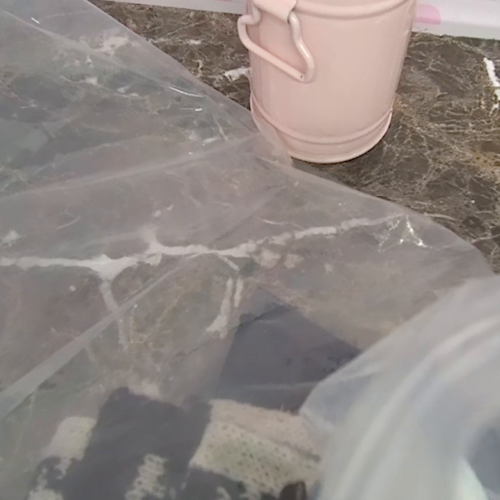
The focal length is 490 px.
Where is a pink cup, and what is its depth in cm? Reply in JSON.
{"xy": [322, 27], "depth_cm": 21.5}
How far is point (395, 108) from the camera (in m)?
0.32
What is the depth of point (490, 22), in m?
0.38
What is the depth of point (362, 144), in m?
0.29
